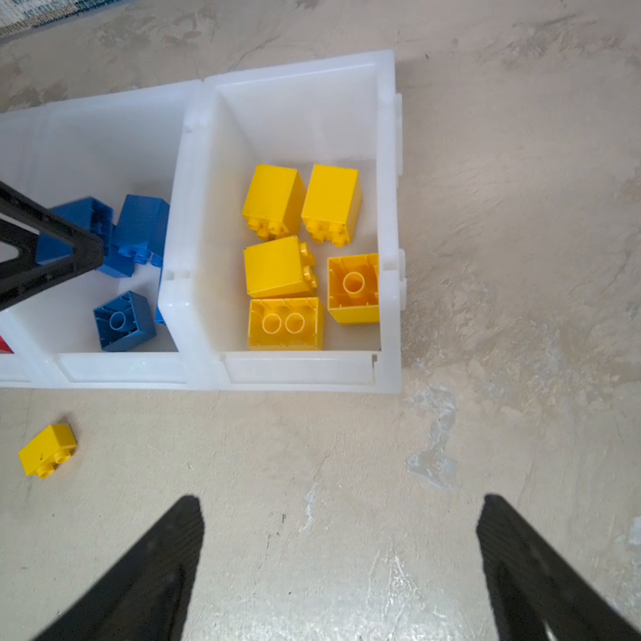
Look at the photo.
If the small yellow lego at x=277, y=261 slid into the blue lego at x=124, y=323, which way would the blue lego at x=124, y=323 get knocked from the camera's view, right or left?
Left
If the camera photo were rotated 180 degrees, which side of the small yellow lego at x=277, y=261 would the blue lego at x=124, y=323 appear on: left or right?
Right
